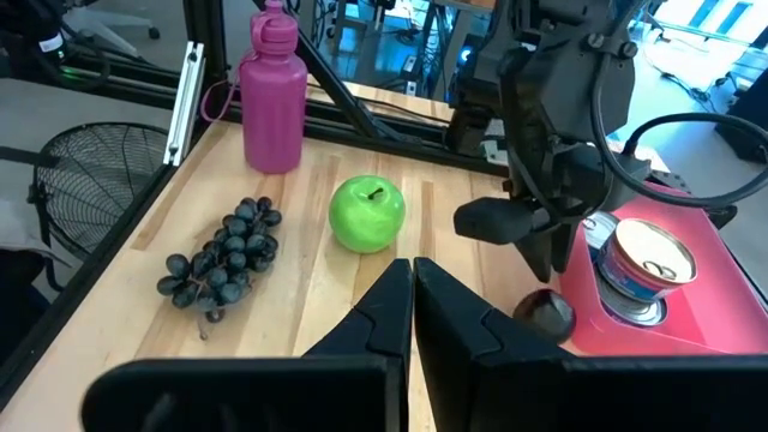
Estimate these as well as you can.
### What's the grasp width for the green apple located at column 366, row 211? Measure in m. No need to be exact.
Around 0.08 m

